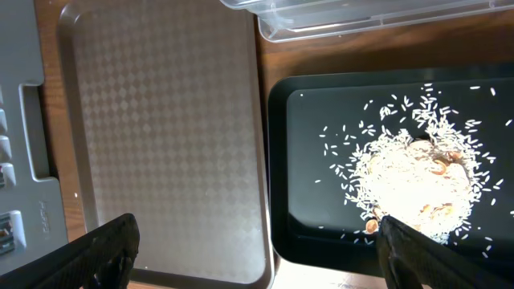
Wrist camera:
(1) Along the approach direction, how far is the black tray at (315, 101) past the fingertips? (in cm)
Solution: 19.7 cm
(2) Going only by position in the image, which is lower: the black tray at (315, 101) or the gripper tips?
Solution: the gripper tips
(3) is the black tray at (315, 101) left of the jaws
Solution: no
